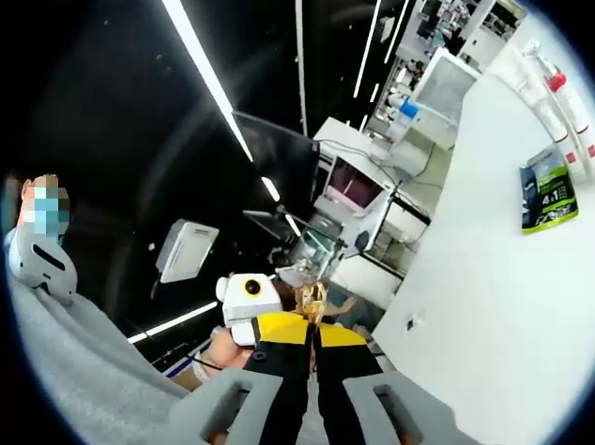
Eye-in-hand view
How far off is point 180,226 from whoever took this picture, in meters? 2.128 m
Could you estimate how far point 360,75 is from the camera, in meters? 4.039 m
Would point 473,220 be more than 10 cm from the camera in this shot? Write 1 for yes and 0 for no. 1
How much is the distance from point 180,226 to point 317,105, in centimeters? 351.8 cm
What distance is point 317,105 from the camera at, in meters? 3.718 m
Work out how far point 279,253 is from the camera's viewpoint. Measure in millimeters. 5296 mm
